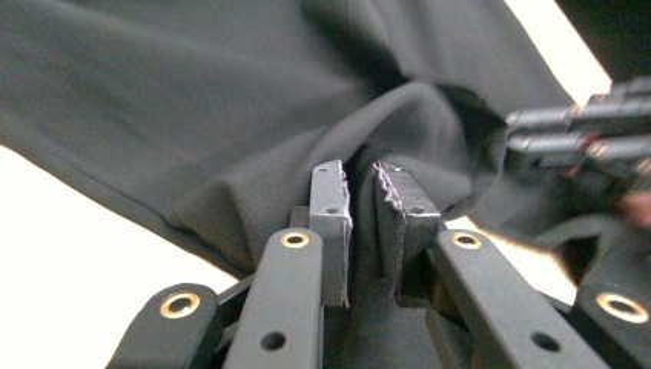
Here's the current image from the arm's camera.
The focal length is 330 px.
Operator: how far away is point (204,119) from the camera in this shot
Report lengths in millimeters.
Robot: About 163 mm.
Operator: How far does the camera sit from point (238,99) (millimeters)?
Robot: About 172 mm.
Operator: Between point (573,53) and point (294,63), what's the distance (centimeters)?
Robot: About 38.6 cm.
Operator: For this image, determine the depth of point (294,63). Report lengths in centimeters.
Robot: About 19.0 cm.
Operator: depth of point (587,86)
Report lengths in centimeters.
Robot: About 37.6 cm.
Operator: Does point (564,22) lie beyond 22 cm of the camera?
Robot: Yes.
